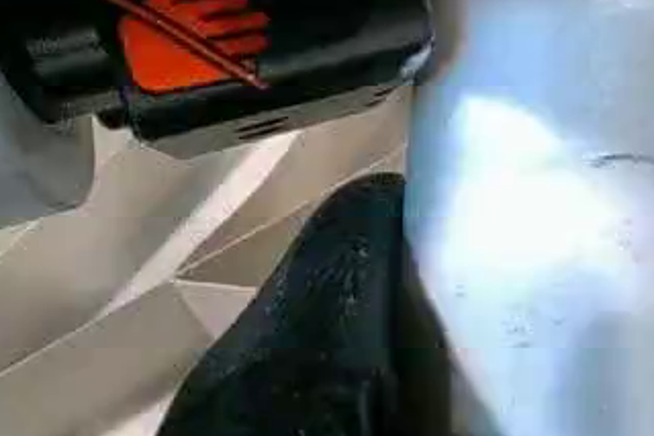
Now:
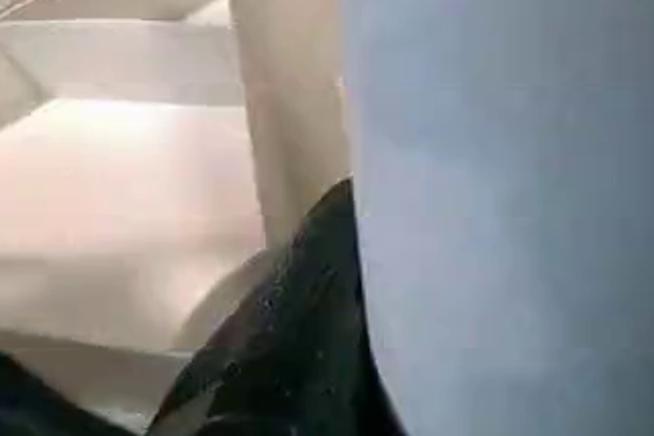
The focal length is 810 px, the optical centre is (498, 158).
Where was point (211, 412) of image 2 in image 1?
on the gripper
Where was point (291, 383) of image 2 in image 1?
on the gripper
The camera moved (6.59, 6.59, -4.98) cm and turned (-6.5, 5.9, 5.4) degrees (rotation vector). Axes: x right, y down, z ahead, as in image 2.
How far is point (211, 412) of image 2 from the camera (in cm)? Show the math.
Match in image 1: it moves with the camera, so can't triangulate
Depth by eye ≈ 6.2 cm
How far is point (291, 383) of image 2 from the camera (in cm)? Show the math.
Match in image 1: it moves with the camera, so can't triangulate
Depth by eye ≈ 6.5 cm
